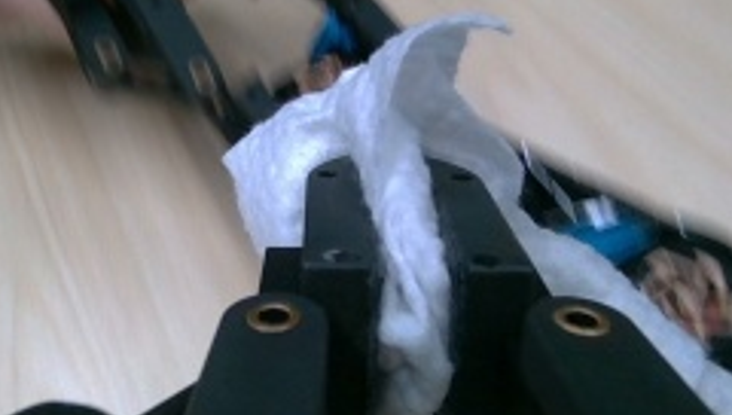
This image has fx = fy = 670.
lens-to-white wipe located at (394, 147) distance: 3.5 inches
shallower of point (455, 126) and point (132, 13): Point (455, 126)
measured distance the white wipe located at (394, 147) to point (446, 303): 0.9 inches
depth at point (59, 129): 9.8 inches
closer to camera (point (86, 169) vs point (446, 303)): Point (446, 303)
